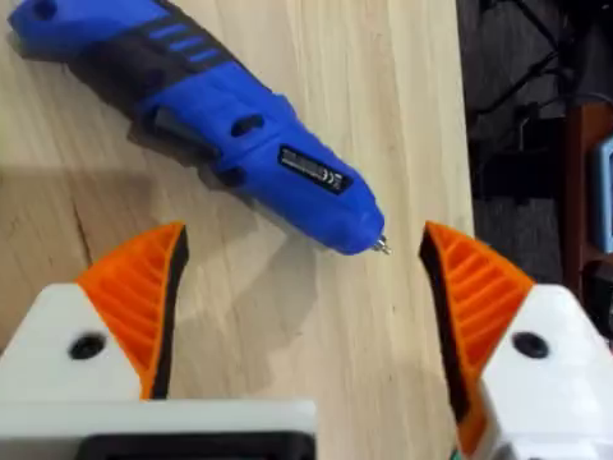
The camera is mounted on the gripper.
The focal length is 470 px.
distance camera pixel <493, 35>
Its depth is about 2063 mm.
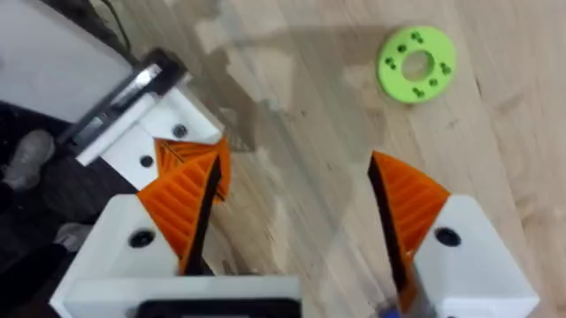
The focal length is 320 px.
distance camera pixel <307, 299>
Its depth is about 527 mm.
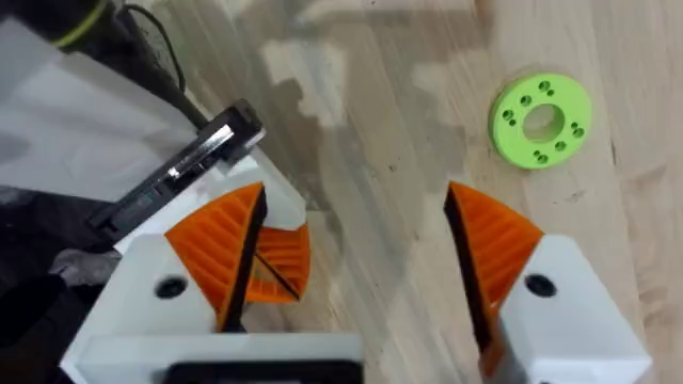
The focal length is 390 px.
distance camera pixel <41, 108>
Its depth is about 133 mm.
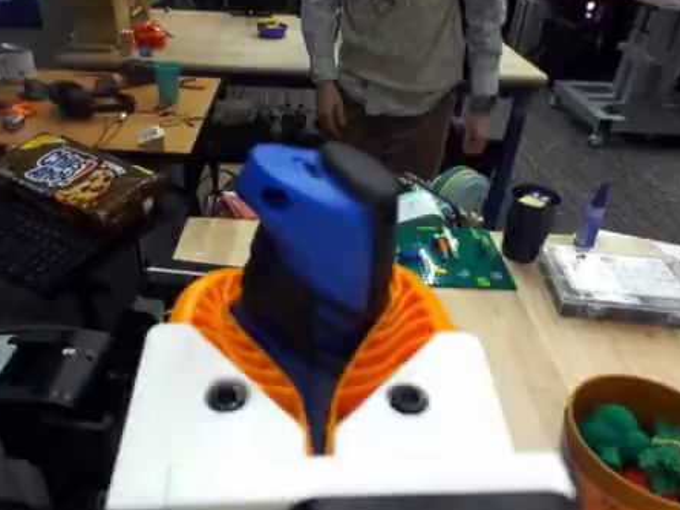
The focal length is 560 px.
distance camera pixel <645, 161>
Its depth is about 3532 mm.
